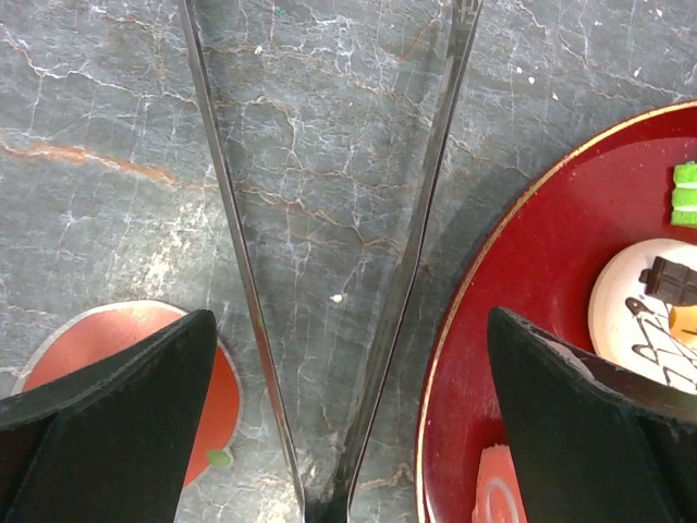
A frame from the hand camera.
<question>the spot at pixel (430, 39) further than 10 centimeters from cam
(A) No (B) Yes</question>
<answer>(B) Yes</answer>
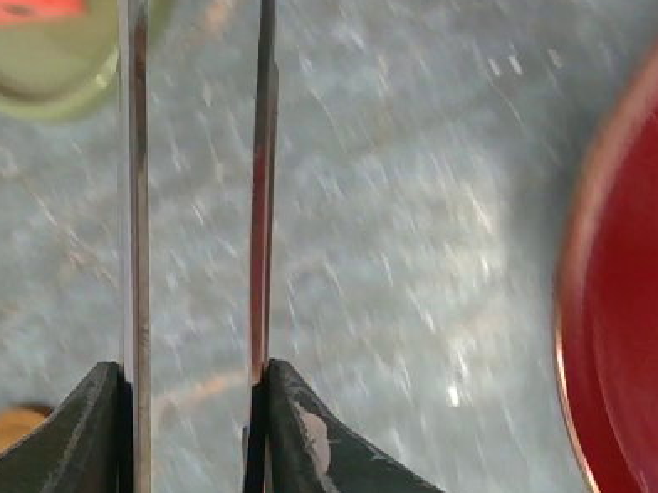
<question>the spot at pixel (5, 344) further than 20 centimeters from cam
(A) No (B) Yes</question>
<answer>(B) Yes</answer>
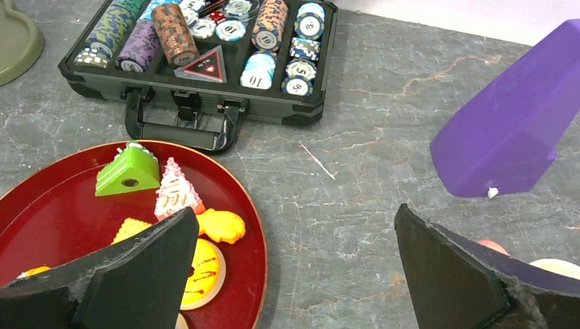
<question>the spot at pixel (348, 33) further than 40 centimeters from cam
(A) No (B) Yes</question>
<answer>(B) Yes</answer>
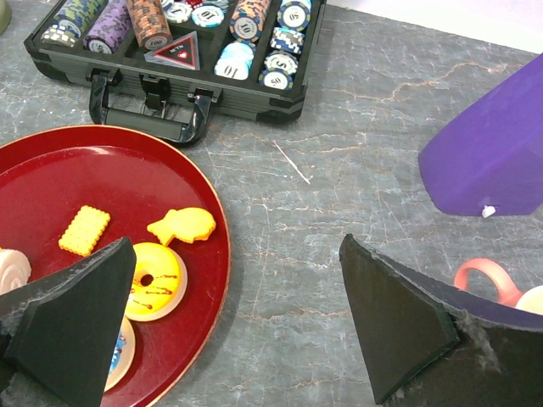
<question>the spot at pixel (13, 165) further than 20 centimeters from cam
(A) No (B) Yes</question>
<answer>(B) Yes</answer>
